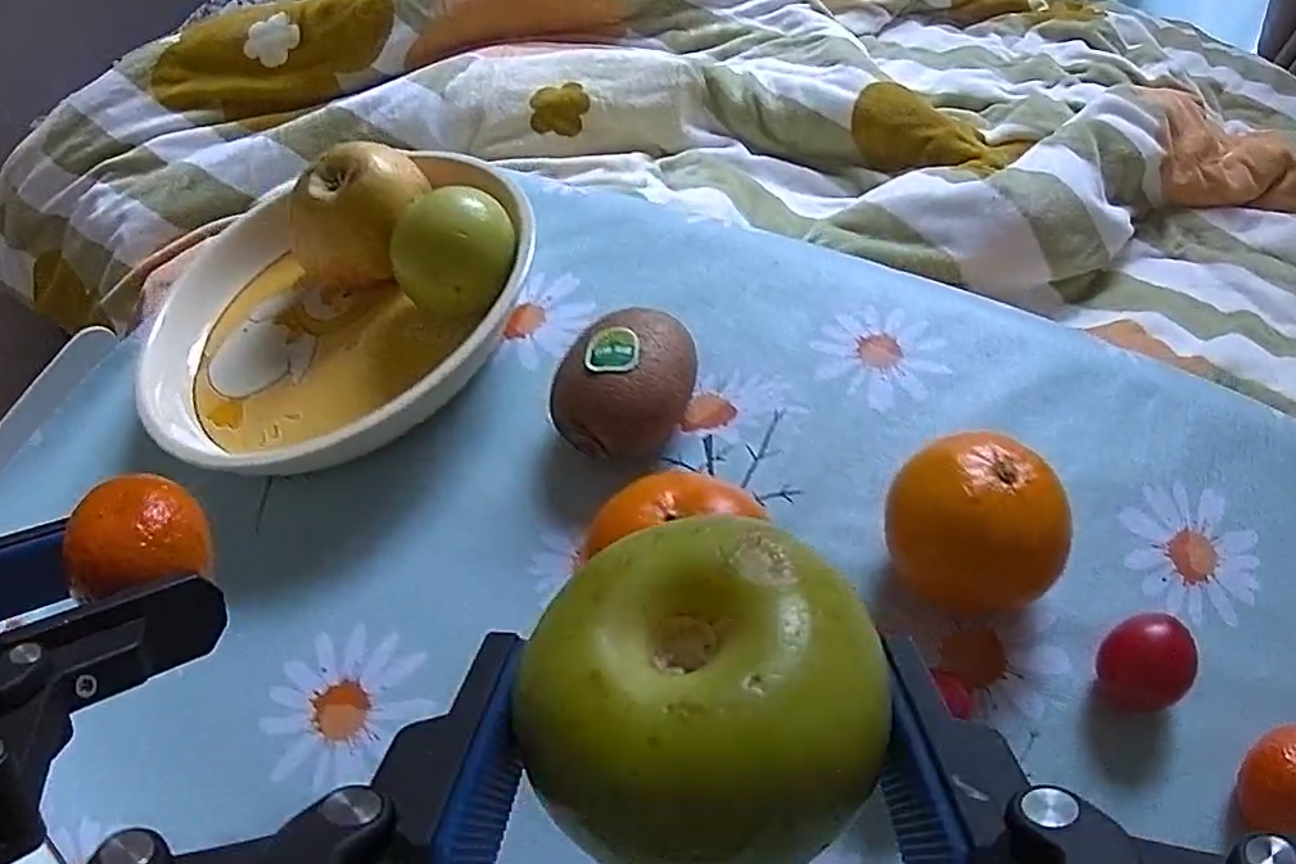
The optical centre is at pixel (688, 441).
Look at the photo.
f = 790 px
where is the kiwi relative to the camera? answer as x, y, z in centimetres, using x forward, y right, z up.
(26.4, -2.3, 2.3)
